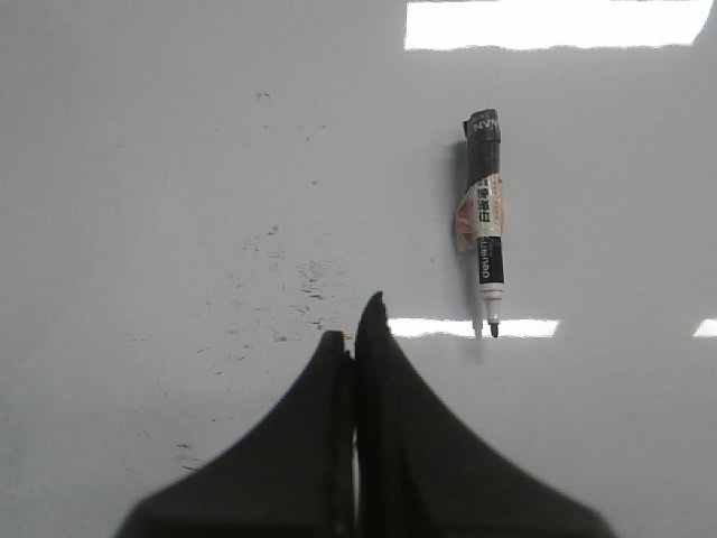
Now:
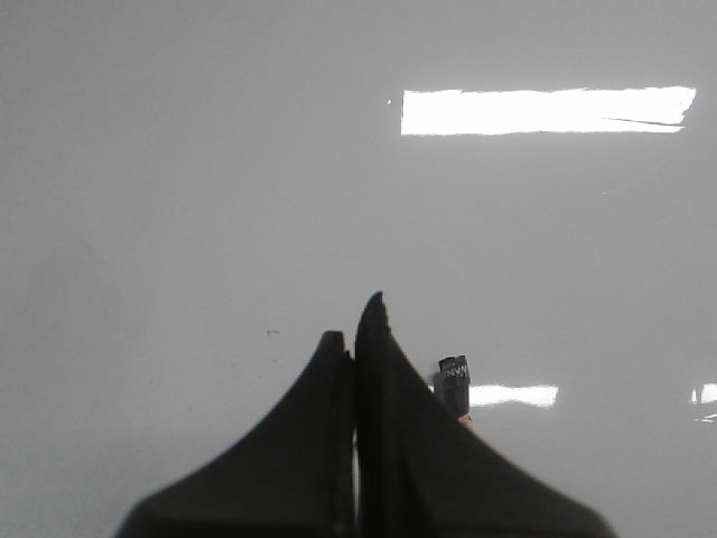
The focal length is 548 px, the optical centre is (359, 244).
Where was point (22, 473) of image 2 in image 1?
out of view
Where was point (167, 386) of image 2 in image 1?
[137, 150]
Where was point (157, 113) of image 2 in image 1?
out of view
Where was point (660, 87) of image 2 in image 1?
out of view
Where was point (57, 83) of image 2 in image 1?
out of view
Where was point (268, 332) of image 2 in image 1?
[257, 94]
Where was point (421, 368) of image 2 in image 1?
[441, 136]
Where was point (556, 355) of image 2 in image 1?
[602, 123]
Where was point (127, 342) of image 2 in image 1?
[88, 100]
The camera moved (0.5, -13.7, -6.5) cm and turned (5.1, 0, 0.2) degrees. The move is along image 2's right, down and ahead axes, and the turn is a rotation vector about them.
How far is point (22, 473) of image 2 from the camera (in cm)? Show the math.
Match in image 1: out of view, so can't triangulate
Depth by eye ~ 40.3 cm
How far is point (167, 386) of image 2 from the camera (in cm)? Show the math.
Match in image 1: (137, 150)
Lens distortion: small
Corrected for the turn = (137, 150) rotated by (-5.1, 0, -0.2) degrees = (139, 200)
Parallax in y = 200 - 386 = -186 px
Pixels from centre = 200 - 244 = -44 px
Depth = (focal length * move down - pixels from centre * move ahead) / parallax = (548 * (-13.7) - (-44) * (-6.5)) / (-186) = (-7507.6 - 286) / (-186) = -7793.6 / (-186) = 41.9 cm
